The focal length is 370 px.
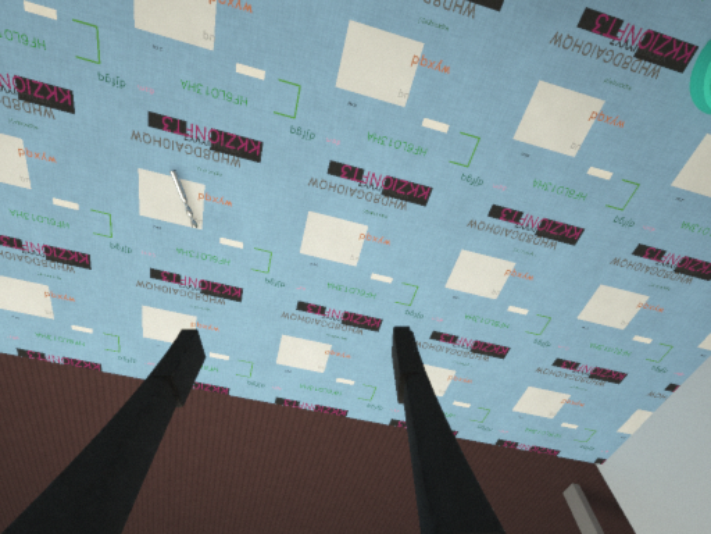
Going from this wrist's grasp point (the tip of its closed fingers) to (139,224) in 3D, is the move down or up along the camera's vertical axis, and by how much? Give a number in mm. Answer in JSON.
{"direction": "up", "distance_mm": 77}

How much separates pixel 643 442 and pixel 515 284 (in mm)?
389

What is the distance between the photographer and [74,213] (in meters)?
0.433

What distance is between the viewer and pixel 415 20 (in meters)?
0.336

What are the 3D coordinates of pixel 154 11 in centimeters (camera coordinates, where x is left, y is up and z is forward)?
(18.3, 23.2, 33.5)

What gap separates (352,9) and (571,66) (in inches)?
8.48

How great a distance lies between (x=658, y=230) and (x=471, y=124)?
0.267 m

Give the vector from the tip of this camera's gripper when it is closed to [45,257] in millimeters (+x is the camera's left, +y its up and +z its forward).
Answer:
(371, 37, 336)

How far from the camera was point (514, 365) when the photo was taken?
0.544 metres

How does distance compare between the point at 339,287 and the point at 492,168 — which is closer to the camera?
the point at 492,168

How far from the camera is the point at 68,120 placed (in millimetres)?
382

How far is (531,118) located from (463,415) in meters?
0.452

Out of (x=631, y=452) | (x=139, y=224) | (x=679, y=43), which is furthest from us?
(x=631, y=452)

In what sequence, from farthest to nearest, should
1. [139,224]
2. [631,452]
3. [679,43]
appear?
1. [631,452]
2. [139,224]
3. [679,43]

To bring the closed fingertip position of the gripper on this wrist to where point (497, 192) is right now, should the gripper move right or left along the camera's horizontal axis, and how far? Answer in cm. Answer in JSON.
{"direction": "right", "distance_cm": 18.1}

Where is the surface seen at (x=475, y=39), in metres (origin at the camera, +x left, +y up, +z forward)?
(-0.112, 0.212, 0.343)

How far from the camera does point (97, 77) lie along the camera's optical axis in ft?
1.188

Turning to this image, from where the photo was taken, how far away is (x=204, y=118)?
380mm

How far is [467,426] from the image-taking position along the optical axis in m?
0.613

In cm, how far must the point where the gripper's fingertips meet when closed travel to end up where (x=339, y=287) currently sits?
35.3

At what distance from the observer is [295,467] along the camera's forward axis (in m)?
2.113

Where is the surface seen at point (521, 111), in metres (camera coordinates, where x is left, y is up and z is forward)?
(-0.169, 0.157, 0.374)

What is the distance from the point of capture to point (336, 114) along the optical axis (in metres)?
0.377

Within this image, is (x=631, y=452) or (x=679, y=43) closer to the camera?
(x=679, y=43)

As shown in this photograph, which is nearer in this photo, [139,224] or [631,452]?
[139,224]

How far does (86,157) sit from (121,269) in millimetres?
140

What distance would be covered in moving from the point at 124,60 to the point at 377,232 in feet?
1.009
